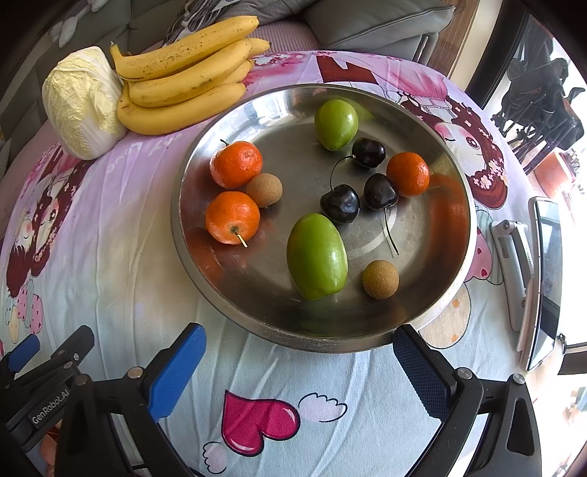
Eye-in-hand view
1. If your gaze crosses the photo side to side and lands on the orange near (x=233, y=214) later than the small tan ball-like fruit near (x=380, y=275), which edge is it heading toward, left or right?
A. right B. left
B
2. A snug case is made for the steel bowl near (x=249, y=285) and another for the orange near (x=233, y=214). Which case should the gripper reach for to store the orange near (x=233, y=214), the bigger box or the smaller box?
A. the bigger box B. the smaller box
B
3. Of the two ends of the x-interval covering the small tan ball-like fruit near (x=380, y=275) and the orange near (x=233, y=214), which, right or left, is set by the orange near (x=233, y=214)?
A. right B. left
B
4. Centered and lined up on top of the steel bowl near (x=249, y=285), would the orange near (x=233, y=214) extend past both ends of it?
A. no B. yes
A
